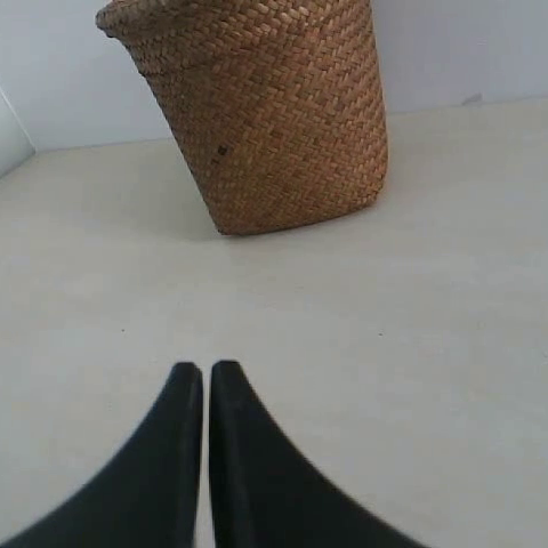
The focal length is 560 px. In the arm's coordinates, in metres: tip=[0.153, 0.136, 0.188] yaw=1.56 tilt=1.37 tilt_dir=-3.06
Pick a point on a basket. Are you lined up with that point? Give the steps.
Basket: pixel (266, 88)
Where the gripper would land if it went straight down: below the picture
Gap right in the picture ≈ 0.026 m
Gap up in the picture ≈ 0.374 m
Picture right, in the arm's axes = (cos(yaw), sin(yaw)) = (cos(1.56), sin(1.56)) = (0.011, 1.000)
Picture up, in the arm's axes = (-sin(yaw), cos(yaw)) = (-1.000, 0.011)
Move = gap right × picture right + gap up × picture up = 0.026 × (0.011, 1.000) + 0.374 × (-1.000, 0.011) = (-0.374, 0.030) m
Goal = tip + move = (0.153, 0.136) + (-0.374, 0.030) = (-0.221, 0.166) m
Distance to move = √((-0.374)² + 0.030²) = 0.375 m
Lined up (within 0.02 m)? 0.375 ≥ 0.02, so no
